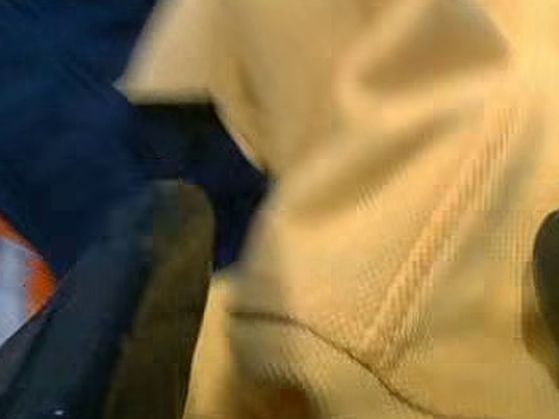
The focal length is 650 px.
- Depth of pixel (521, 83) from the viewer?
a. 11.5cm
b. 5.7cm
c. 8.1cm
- a
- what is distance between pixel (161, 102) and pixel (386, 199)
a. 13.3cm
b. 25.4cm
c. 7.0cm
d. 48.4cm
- c
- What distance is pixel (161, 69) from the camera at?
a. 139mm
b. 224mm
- a
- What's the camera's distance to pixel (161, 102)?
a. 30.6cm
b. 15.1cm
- b
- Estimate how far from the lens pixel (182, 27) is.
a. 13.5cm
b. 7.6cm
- a
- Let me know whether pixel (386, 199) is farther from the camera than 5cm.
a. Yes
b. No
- a
